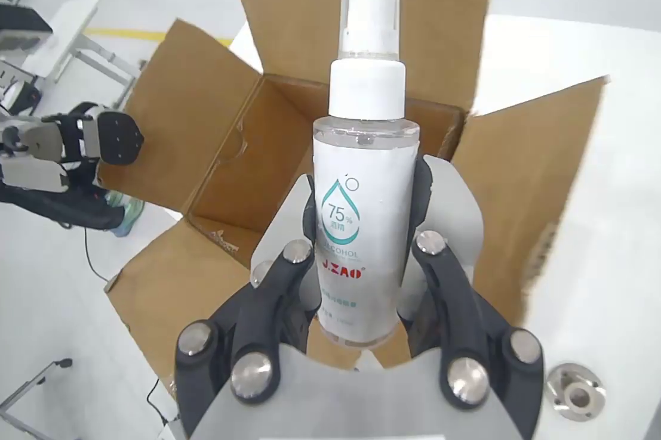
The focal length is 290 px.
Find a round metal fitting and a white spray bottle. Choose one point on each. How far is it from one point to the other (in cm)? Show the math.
Round metal fitting: at (575, 392), depth ≈ 27.2 cm
White spray bottle: at (365, 145), depth ≈ 8.7 cm
Offset in the image plane ≈ 31.3 cm
Depth offset = 27.2 − 8.7 = 18.5 cm
Total distance = √(offset in the image plane² + depth offset²) = √(31.3² + 18.5²) = 36.4 cm
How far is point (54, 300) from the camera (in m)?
1.785
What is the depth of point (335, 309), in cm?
11.4
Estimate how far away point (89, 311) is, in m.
1.605
